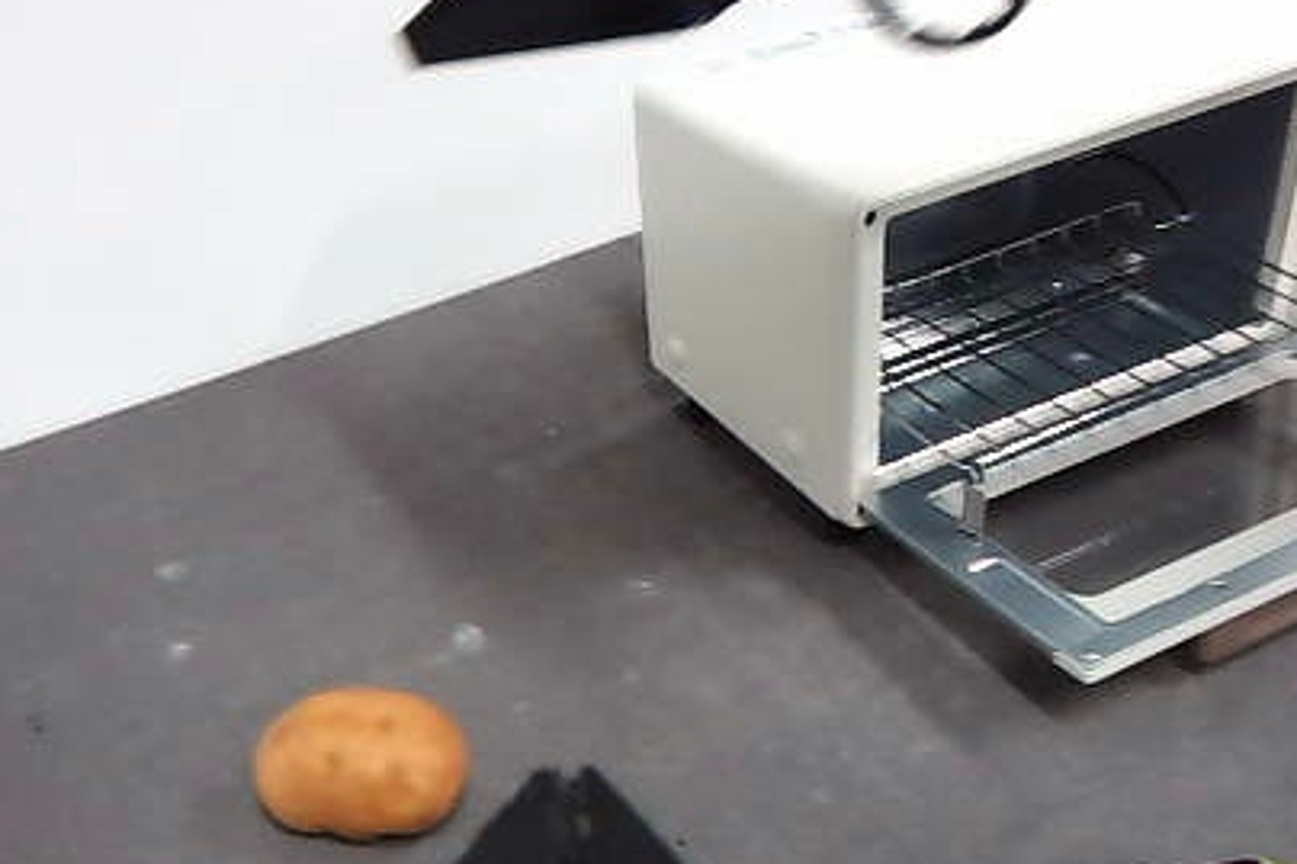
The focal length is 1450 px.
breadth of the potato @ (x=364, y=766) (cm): 6.6
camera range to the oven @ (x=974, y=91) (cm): 69.4
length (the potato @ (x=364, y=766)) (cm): 9.3
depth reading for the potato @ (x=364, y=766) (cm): 59.8
